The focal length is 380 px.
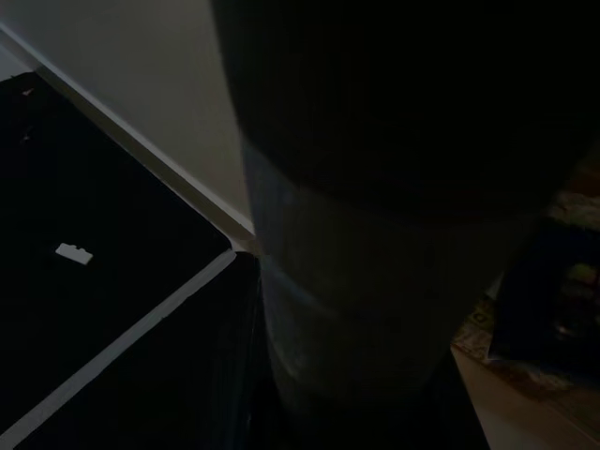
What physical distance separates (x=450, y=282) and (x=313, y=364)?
0.025 meters

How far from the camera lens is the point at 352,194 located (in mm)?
53

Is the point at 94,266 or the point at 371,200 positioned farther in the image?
the point at 94,266

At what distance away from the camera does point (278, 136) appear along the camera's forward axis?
0.182ft

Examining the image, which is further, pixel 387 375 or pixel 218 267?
pixel 218 267

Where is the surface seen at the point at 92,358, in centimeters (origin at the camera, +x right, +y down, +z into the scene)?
(-39.2, 24.4, 69.3)

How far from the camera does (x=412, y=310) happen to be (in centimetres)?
5.5

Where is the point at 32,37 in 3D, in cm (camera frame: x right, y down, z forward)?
(-70.3, -48.7, 96.7)

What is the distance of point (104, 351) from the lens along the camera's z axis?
27.66 inches

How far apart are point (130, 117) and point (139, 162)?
138 millimetres

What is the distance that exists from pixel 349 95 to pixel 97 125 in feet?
3.752

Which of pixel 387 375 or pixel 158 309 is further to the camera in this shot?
pixel 158 309

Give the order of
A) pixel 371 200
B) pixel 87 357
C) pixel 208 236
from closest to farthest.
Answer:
pixel 371 200 < pixel 87 357 < pixel 208 236

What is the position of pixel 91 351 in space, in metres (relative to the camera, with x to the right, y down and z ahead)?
(-0.398, 0.232, 0.700)

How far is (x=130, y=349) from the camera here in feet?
2.327

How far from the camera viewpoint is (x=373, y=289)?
5.4 cm

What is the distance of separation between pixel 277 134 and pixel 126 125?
964 millimetres

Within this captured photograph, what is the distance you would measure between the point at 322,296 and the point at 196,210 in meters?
0.874

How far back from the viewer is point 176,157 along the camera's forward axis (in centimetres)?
81.5

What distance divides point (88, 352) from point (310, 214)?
79.4cm

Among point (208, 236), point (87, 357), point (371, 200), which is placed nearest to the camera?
point (371, 200)

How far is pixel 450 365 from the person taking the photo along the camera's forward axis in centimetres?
7.1

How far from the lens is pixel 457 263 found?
53 mm
